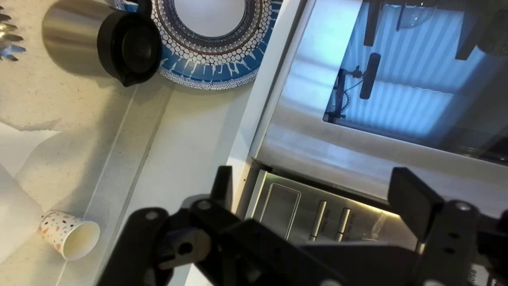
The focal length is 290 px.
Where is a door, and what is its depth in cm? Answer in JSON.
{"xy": [357, 149], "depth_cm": 23.4}
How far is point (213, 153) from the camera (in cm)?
71.3
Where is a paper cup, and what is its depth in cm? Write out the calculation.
Position in the image: (71, 232)
Edges: (61, 255), (73, 216)
Size in the image = √((73 − 61)² + (255 − 216)²) = 41 px
Actual size ≈ 8.2 cm
Depth = focal length × actual size / size in the image = 290 × 8.2 / 41 = 58.0 cm
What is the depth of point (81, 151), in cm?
69.8
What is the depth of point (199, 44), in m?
0.70
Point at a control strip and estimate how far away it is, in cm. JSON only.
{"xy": [297, 207], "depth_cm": 27.5}
